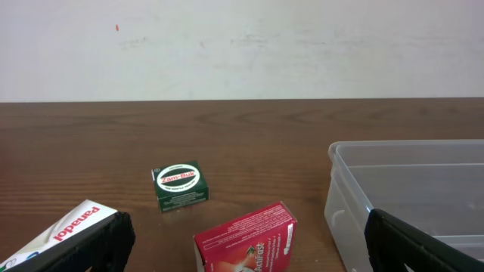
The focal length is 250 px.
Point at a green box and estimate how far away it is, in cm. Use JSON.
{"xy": [178, 178], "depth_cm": 32.4}
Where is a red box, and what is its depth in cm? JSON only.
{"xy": [244, 245], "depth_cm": 19.5}
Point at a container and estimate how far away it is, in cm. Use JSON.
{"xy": [416, 178], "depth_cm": 30.1}
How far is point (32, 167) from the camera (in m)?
0.37
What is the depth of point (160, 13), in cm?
50.9
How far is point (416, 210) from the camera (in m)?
0.32
